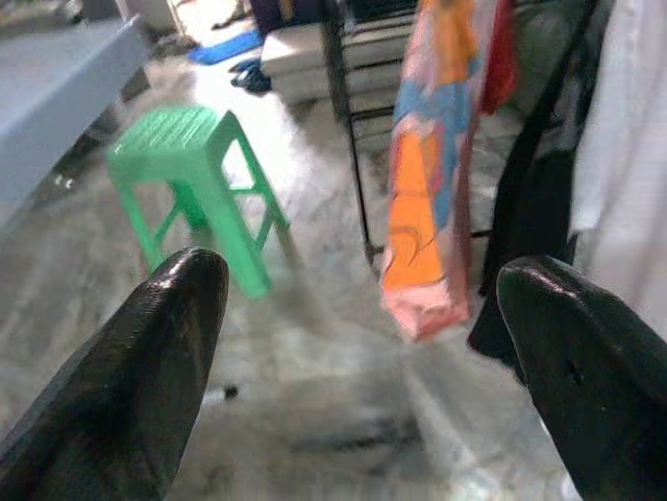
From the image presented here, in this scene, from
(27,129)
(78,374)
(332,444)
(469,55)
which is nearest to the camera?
(78,374)

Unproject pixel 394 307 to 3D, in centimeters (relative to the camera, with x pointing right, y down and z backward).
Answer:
(6.8, 6.5, -48.6)

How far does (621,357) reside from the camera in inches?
2.47

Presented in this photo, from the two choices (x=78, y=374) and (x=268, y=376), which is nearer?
(x=78, y=374)

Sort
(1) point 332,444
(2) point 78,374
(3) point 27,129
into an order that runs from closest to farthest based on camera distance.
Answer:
(2) point 78,374 < (3) point 27,129 < (1) point 332,444

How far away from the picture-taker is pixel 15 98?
35.1 cm

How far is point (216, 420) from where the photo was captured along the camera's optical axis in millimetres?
875

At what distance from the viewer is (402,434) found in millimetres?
805

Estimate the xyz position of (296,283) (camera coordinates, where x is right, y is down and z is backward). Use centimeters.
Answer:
(-10.2, 8.3, -109.2)

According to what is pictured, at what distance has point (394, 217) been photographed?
1.388 ft

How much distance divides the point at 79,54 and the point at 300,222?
851 millimetres

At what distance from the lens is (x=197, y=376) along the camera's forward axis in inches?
3.23

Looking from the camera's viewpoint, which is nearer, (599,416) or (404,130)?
(599,416)

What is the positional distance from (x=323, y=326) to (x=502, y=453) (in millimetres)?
447

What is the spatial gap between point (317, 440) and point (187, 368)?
0.825 meters

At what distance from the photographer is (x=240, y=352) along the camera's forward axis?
0.970 metres

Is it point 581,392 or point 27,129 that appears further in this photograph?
point 27,129

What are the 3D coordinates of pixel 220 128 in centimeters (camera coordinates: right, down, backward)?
(-25.6, -27.1, -93.0)

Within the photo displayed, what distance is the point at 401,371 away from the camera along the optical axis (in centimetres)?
88.7

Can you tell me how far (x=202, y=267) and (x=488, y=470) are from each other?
0.817 metres

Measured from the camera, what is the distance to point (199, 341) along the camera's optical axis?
82 millimetres

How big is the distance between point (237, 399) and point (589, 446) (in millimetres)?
910

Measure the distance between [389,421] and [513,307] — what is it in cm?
80.0
